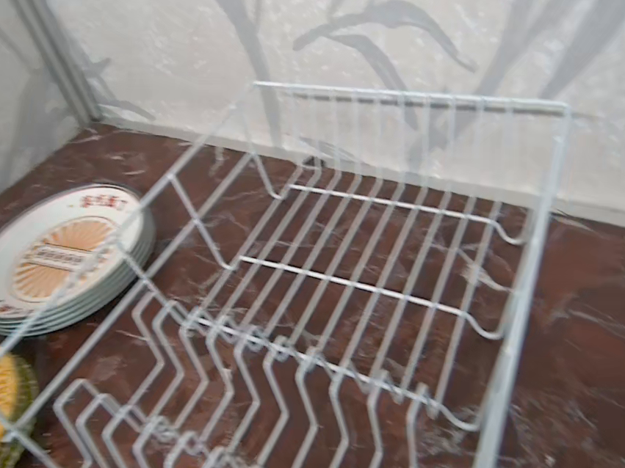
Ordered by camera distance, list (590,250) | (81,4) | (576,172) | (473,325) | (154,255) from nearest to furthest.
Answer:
(473,325) < (590,250) < (576,172) < (154,255) < (81,4)

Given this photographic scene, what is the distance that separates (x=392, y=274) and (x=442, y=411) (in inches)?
5.53

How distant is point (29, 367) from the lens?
46.9 centimetres

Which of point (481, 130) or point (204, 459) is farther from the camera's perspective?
point (481, 130)

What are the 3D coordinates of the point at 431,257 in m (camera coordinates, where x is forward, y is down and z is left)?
(0.489, 0.023, -0.118)

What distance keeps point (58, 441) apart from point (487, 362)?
0.37 metres

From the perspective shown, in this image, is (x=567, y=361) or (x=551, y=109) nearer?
(x=567, y=361)

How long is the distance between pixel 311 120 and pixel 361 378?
0.35m

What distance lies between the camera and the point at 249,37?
61.6 cm

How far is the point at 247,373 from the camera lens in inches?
17.19

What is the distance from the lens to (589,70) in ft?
1.46

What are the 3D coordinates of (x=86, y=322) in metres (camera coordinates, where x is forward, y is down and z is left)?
(0.519, 0.086, 0.234)

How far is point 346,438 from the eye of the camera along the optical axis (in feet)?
1.24

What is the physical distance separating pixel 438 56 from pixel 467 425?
0.34 metres

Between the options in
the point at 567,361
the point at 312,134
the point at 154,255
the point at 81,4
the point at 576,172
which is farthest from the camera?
the point at 81,4

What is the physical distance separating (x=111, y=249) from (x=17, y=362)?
0.471 ft

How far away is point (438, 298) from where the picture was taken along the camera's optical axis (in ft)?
1.49

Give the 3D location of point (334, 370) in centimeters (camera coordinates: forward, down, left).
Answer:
(42.0, 10.9, -1.9)

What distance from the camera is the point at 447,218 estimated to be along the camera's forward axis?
522 mm

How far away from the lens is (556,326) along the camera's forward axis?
0.41 m

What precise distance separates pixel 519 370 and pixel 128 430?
0.33m

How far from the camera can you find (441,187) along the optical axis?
56.7 cm

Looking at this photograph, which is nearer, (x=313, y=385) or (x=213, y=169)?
(x=313, y=385)
